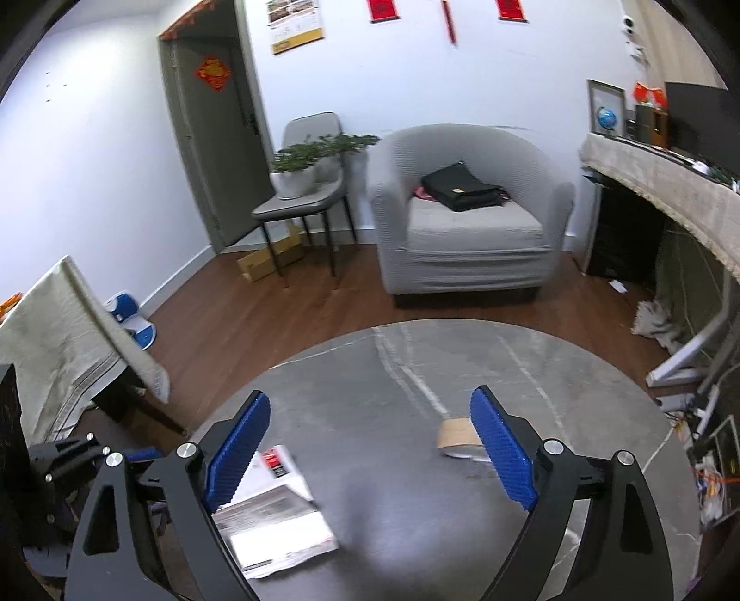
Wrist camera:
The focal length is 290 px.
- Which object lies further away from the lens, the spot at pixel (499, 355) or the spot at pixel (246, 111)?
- the spot at pixel (246, 111)
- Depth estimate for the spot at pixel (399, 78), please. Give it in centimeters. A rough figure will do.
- 104 cm
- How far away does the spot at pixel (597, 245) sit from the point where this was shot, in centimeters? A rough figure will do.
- 101 cm
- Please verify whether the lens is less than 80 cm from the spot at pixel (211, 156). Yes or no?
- no
